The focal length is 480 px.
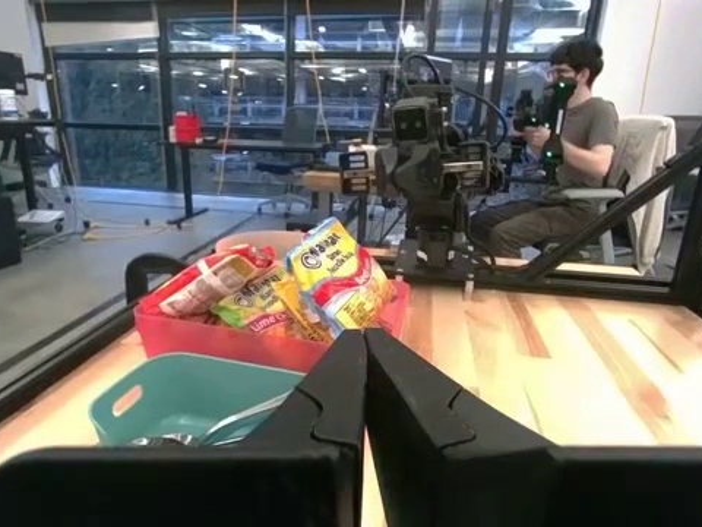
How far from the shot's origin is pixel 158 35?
4.655 meters

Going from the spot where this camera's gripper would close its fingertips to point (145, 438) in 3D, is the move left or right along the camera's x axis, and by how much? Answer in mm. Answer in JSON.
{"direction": "left", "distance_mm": 160}

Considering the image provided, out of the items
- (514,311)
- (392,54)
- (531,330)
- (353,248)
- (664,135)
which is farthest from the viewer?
(392,54)

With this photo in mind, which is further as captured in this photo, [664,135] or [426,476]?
[664,135]

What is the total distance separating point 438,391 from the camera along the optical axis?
7.4 cm

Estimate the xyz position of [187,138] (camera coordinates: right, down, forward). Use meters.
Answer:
(-1.517, -1.160, 4.321)

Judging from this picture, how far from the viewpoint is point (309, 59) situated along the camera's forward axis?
14.856 ft

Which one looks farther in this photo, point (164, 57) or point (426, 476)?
point (164, 57)

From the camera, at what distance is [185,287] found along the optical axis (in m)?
0.454

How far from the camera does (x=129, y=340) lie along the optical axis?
1.732 feet

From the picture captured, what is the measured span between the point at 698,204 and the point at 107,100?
548.1cm

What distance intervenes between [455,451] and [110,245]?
4.253m

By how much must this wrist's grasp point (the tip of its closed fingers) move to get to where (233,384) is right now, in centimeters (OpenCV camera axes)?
(-10.0, 7.8, 27.2)

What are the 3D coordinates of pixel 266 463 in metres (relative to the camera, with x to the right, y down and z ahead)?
(-0.006, 0.015, 0.034)

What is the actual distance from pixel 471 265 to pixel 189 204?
14.684ft

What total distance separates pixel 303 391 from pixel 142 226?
474.2 centimetres

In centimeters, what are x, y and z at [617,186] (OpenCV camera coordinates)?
(133.1, -38.4, 243.6)

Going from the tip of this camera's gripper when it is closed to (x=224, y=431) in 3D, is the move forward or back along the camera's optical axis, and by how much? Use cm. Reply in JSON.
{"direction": "forward", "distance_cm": 26.4}

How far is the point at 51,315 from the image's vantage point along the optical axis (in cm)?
253.2

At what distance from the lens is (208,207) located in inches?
198.35

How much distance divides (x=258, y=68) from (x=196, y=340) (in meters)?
4.692

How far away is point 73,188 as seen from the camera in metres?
4.904

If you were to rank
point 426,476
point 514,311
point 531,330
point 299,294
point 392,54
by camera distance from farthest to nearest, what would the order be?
point 392,54
point 514,311
point 531,330
point 299,294
point 426,476

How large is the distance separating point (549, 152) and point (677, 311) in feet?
4.684

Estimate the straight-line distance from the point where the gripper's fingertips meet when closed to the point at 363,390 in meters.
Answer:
0.034

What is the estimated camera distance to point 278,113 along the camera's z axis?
4681 mm

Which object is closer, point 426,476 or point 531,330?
point 426,476
